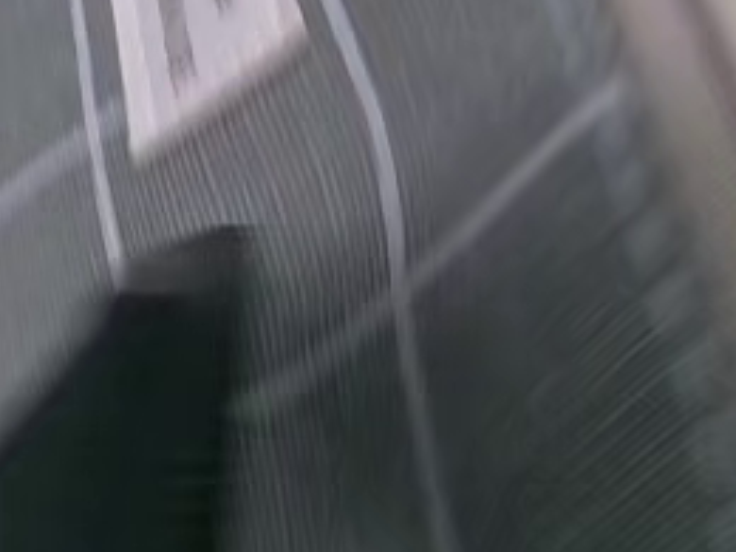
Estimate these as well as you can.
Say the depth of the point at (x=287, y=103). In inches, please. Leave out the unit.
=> 4.4
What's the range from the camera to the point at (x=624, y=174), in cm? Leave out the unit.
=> 8.5
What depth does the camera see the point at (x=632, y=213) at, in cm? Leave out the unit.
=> 8.3
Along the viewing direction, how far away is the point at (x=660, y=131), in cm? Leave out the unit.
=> 8.5
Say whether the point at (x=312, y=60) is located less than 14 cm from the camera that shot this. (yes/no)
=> Yes
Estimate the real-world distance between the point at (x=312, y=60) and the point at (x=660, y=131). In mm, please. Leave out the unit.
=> 41
